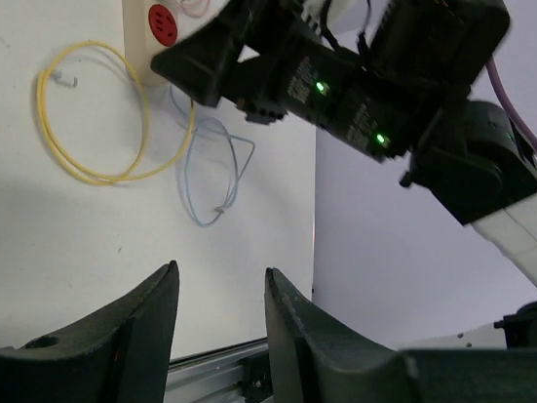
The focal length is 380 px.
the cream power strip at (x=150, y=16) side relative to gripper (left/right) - left
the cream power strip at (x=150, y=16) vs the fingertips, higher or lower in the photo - higher
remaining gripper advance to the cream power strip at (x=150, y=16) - 28.6 cm
